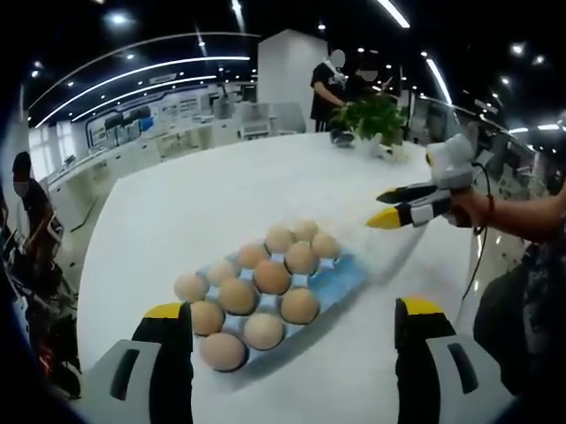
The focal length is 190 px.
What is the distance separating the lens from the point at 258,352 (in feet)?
0.49

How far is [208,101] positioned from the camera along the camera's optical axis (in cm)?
472.0

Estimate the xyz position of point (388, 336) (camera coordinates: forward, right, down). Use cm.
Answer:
(18.0, 12.7, 15.7)

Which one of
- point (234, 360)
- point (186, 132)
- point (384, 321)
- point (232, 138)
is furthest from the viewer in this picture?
point (232, 138)

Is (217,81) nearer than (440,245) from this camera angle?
No

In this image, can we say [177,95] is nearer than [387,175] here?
No

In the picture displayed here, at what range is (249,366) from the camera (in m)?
0.16

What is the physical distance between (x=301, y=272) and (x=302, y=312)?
62 millimetres

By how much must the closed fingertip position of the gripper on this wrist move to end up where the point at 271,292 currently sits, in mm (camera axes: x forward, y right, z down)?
(84, -19, 41)

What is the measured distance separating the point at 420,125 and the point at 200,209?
6.24 m

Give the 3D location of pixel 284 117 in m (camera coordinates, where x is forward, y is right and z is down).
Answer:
(2.125, -0.070, -1.226)

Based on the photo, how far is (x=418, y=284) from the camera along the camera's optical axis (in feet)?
0.80

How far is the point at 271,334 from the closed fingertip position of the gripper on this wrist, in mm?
76

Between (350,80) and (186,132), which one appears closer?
(350,80)

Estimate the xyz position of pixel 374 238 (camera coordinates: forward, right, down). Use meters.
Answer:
(0.313, 0.152, 0.041)

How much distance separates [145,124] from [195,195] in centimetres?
316.8

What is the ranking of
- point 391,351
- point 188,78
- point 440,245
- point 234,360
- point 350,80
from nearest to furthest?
1. point 234,360
2. point 391,351
3. point 440,245
4. point 350,80
5. point 188,78

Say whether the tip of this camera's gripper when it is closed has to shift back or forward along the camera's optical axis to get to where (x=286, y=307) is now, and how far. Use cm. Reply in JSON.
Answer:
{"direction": "forward", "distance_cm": 5.7}

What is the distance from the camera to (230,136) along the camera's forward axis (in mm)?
2499

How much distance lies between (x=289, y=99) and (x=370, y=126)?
9.409 ft

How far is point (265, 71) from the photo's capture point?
3071 mm

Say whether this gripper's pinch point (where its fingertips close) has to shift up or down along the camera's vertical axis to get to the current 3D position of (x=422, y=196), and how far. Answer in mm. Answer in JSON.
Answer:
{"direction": "up", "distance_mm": 82}

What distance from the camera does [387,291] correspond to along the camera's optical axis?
9.53 inches

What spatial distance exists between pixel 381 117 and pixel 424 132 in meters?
5.42

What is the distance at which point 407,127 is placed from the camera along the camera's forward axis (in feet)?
5.90

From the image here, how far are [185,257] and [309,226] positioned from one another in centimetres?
22.8

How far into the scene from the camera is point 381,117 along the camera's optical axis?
70.3cm
